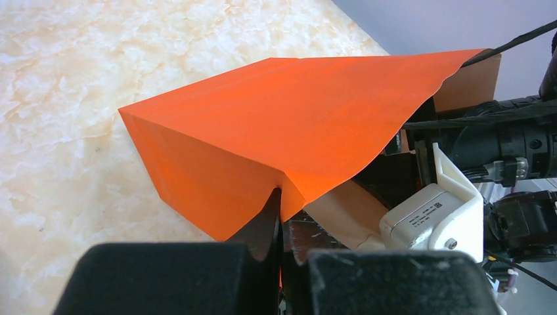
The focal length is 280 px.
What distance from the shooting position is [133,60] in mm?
403

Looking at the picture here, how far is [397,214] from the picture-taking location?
0.155m

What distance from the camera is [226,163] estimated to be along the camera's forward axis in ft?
0.525

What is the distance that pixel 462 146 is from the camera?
185 millimetres

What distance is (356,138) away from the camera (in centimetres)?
14.2

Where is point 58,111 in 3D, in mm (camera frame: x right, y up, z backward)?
(-274, 56, -341)

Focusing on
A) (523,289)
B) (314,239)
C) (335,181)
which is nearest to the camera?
(314,239)

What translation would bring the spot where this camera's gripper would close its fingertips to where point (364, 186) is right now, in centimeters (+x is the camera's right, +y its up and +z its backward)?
(7.5, -0.8, -11.5)

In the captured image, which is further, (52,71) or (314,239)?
(52,71)

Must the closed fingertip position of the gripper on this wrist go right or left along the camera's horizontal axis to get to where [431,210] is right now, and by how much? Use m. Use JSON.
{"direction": "right", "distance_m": 0.078}

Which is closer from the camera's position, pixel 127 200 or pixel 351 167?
pixel 351 167

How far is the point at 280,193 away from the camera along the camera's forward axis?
0.439ft

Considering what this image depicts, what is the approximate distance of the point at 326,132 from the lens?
0.153 meters

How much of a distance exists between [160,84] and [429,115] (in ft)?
1.155

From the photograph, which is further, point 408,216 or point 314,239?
point 408,216

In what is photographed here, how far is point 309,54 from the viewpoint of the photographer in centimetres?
53.2

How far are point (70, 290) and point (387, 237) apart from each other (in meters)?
0.149

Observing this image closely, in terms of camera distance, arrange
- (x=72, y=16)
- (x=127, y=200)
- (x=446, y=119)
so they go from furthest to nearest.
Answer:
(x=72, y=16) > (x=127, y=200) > (x=446, y=119)

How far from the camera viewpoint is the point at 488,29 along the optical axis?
543 millimetres

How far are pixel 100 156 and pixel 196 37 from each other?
241mm

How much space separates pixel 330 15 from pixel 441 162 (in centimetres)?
53.6

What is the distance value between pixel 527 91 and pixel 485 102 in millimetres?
526

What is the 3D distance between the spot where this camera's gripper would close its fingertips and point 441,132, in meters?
0.114

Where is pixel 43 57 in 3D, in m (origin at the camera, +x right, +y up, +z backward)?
(-0.308, 0.129, -0.361)

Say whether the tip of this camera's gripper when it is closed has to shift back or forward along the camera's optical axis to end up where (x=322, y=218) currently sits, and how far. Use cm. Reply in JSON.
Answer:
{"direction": "forward", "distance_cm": 10.6}

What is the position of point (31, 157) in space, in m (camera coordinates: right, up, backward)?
(-0.280, 0.000, -0.313)

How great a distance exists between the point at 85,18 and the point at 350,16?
1.724 ft
